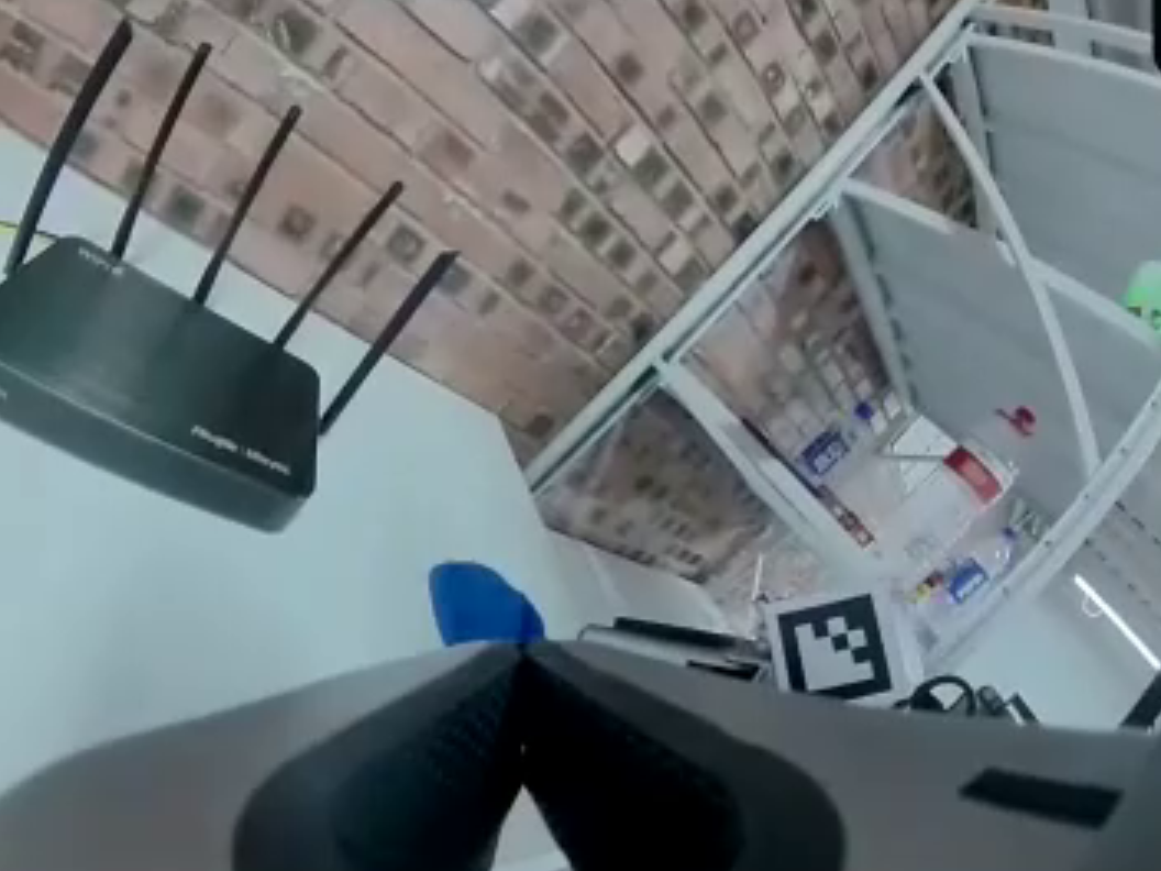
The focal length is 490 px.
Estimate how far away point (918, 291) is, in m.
0.803
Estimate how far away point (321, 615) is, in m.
0.312
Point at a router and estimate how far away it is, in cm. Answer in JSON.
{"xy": [84, 354], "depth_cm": 25.9}
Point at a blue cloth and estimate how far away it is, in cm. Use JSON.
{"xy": [473, 602], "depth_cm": 38.6}
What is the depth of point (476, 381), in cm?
80.6
